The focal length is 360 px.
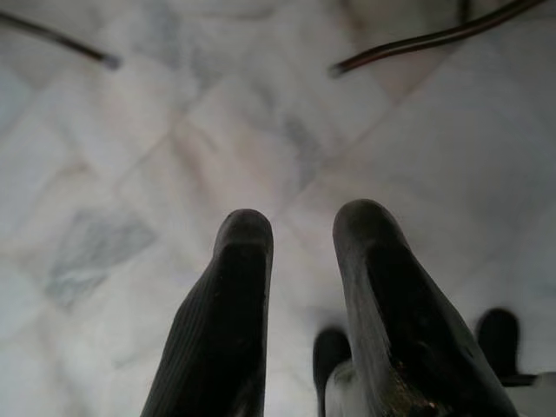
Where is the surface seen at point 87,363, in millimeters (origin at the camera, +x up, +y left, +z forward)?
(-311, 389, 700)

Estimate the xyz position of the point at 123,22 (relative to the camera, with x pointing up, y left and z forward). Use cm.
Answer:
(42.0, 35.6, 79.0)

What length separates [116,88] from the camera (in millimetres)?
776

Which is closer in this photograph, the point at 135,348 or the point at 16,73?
the point at 135,348

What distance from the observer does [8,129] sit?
2.622 feet

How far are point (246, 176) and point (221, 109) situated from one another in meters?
0.15

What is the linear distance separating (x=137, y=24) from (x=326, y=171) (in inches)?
21.34

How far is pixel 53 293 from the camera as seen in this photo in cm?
72.5

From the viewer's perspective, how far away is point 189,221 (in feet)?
2.30

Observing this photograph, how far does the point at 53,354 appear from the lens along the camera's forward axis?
711 mm

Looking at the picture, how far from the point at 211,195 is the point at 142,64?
1.132ft

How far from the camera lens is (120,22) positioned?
2.595 ft

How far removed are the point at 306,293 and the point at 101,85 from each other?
2.087ft

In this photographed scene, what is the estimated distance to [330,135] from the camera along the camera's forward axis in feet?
2.31

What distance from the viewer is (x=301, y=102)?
719mm

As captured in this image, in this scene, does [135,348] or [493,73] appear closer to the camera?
[135,348]

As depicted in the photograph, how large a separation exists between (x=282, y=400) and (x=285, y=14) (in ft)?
2.62

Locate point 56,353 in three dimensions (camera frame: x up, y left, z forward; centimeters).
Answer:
(-29.5, 45.8, 71.0)

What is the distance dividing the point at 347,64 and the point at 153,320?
0.64m

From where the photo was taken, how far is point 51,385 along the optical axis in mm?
705

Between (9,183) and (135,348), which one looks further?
(9,183)
